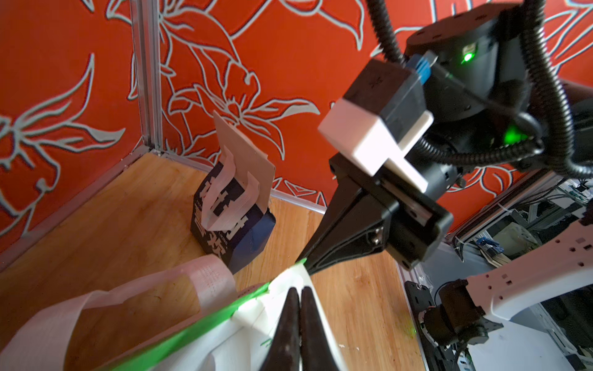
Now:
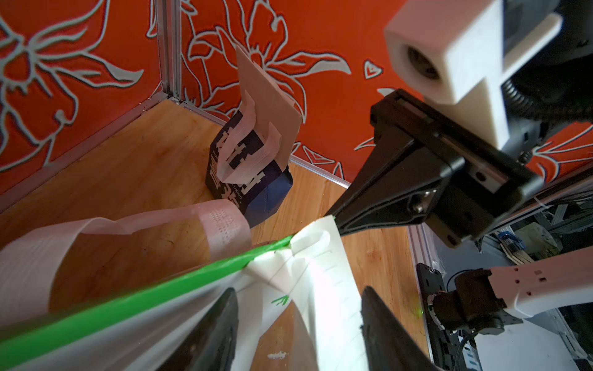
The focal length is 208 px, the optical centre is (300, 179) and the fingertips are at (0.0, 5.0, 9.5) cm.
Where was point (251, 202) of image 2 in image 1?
[237, 245]
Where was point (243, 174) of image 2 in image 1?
[227, 220]
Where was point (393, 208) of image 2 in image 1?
[356, 243]
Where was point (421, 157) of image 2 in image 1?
[367, 203]
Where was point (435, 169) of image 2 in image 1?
[377, 212]
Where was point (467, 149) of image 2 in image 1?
[401, 193]
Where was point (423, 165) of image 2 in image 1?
[369, 209]
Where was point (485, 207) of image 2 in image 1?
[420, 238]
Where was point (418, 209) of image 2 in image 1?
[375, 241]
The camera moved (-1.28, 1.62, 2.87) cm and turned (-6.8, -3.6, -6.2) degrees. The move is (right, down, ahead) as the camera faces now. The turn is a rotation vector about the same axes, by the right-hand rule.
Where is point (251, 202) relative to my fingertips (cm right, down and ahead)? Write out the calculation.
Match in image 1: (237, 245)
Lens distortion: small, but non-square pixels can throw off triangulation
Estimated depth ≈ 30.5 cm
Right of the camera ≈ -7.1 cm
Down from the camera ≈ 3.1 cm
From the fingertips = (right, down, depth) − fingertips = (-7.1, 3.1, 30.5) − (0.0, 5.0, 9.5) = (-7.1, -1.9, 21.0) cm
Between the fingers? no
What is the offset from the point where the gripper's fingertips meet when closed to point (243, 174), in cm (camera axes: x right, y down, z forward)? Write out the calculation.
Match in image 1: (227, 220)
Lens distortion: small, but non-square pixels can throw off triangulation
Estimated depth ≈ 29.9 cm
Right of the camera = (x − centre x) × depth / focal length = (243 − 300) × 29.9 / 208 = -8.2 cm
Down from the camera = (y − centre y) × depth / focal length = (174 − 179) × 29.9 / 208 = -0.7 cm
From the fingertips = (right, down, depth) − fingertips = (-8.2, -0.7, 29.9) − (0.0, 5.0, 9.5) = (-8.2, -5.7, 20.4) cm
Between the fingers? no
